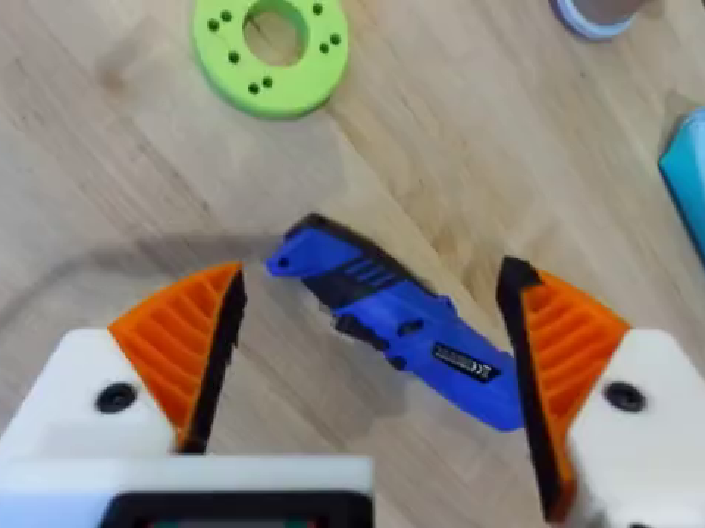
Now find how far the surface at (680, 257) is from the flat green disc located at (275, 34). Don't use digits.
Fourteen inches
Check which of the surface at (194, 299) and the flat green disc located at (275, 34) is farther from the camera.
The flat green disc located at (275, 34)
How do the surface at (575, 387) and the blue screwdriver located at (397, 326) compare, which is closer to the camera?
The surface at (575, 387)
